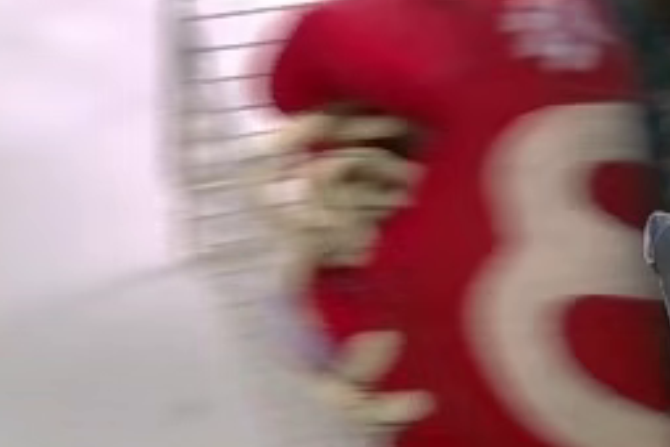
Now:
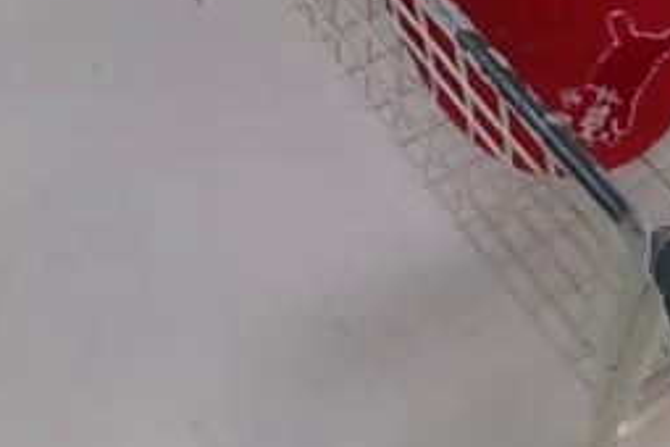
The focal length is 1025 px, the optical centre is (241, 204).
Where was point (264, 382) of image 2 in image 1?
out of view
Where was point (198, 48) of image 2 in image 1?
out of view
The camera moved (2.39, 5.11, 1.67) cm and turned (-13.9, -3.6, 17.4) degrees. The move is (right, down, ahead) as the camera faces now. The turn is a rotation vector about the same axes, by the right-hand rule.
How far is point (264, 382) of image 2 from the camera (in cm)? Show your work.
In image 1: out of view, so can't triangulate
Depth ≈ 24.3 cm
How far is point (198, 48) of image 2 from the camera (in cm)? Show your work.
In image 1: out of view, so can't triangulate
Depth ≈ 29.9 cm
